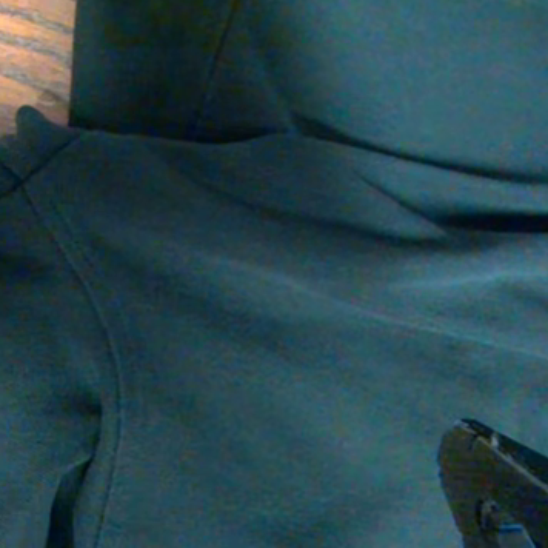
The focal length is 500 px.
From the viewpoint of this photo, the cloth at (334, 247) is 0.20m away.
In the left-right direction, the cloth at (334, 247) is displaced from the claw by 0.05m to the right.
